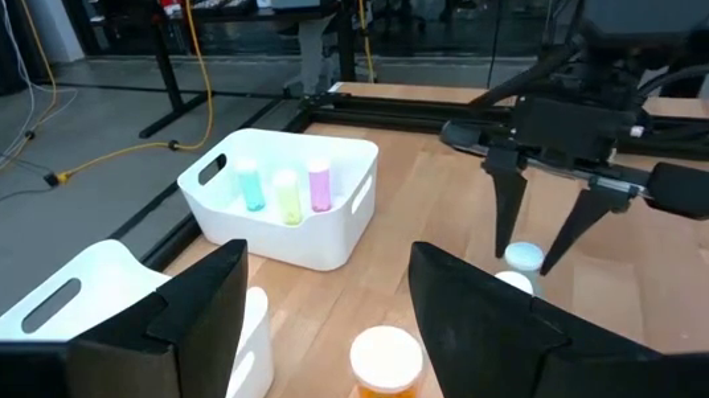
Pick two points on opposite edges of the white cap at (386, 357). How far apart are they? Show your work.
Real span: about 4.4 cm
Opposite edges: (386, 325), (386, 393)
Span in the image = 393 - 325 = 68 px
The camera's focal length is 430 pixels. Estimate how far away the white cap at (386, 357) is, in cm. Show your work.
Depth = focal length * real span / span in the image = 430 * 4.4 / 68 = 27.8 cm
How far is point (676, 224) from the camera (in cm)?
42.0
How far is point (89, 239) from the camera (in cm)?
204.7
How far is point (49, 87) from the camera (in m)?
4.433
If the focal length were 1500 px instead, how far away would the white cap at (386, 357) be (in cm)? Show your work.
Depth = focal length * real span / span in the image = 1500 * 4.4 / 68 = 97.1 cm
